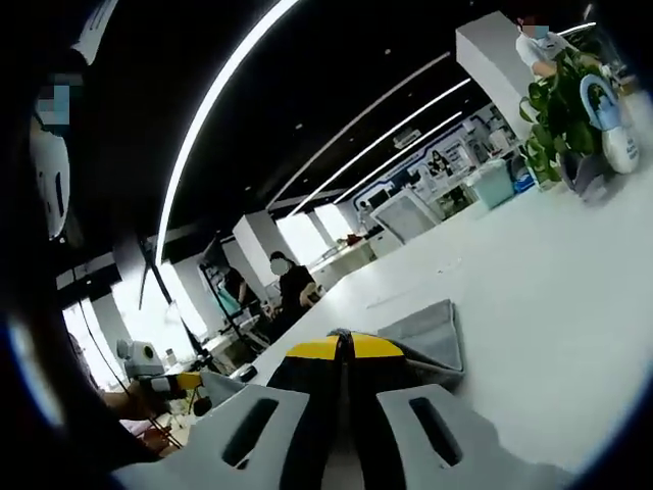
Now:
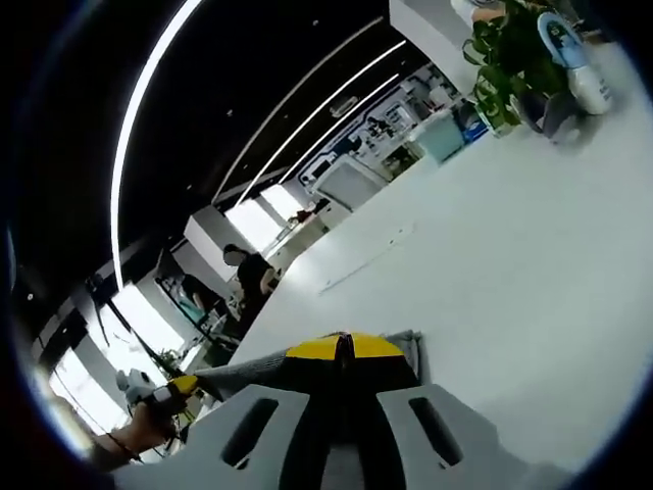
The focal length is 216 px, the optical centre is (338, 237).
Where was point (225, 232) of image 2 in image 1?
[274, 239]
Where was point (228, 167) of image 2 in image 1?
[288, 178]
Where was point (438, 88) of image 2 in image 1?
[497, 131]
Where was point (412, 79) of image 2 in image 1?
[474, 118]
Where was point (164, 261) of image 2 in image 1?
[213, 250]
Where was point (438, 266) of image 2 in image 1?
[474, 294]
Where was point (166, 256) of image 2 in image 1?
[216, 245]
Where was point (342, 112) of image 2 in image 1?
[404, 144]
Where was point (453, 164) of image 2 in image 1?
[501, 212]
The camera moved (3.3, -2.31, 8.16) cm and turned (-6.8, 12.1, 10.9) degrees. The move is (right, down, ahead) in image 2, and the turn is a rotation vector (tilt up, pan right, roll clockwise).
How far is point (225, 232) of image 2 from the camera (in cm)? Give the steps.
In image 1: (274, 239)
Lens distortion: too large to triangulate
Depth by eye ~ 432.1 cm
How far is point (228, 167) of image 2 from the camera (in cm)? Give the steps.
In image 1: (288, 178)
Lens distortion: too large to triangulate
Depth by eye ~ 390.1 cm
